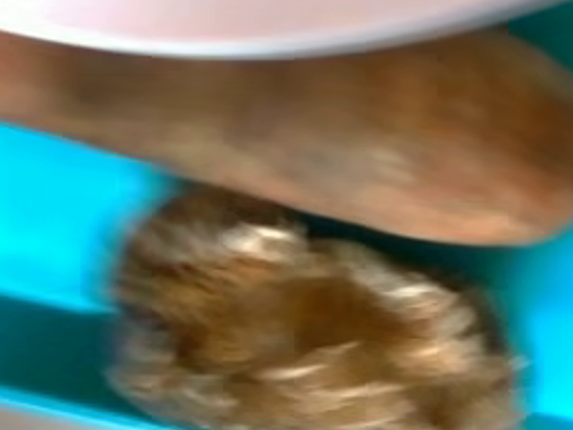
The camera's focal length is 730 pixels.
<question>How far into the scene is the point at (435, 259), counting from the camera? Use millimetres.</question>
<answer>roughly 123 millimetres</answer>
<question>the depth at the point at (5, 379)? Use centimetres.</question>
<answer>roughly 12.9 centimetres</answer>
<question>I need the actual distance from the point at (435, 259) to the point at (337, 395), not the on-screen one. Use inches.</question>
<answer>roughly 1.2 inches</answer>
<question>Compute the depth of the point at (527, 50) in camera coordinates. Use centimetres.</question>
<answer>roughly 8.4 centimetres</answer>
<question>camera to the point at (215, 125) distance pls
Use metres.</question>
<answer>roughly 0.084 metres</answer>
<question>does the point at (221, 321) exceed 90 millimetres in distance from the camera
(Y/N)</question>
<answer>Y</answer>
